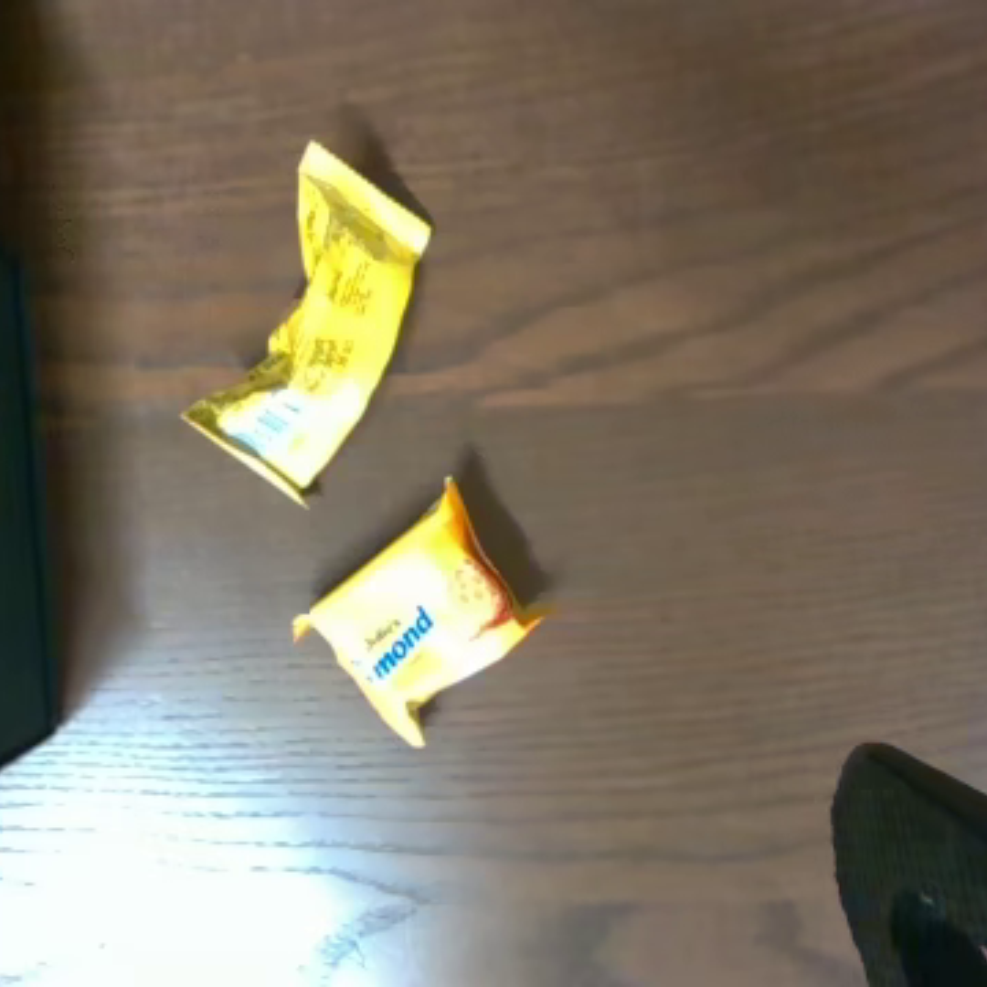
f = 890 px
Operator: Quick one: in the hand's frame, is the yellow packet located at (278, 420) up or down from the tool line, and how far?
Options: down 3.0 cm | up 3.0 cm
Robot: down 3.0 cm
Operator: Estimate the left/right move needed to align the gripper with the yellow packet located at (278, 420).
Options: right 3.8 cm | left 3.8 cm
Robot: left 3.8 cm
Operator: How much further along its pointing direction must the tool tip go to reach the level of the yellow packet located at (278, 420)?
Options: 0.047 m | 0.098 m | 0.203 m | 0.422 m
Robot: 0.203 m
